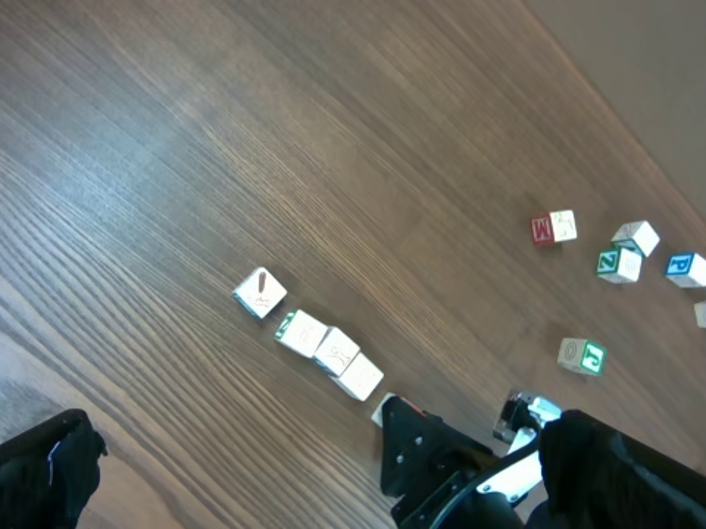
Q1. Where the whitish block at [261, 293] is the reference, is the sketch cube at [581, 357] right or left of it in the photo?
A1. right

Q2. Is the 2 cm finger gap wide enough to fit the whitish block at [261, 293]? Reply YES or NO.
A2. NO

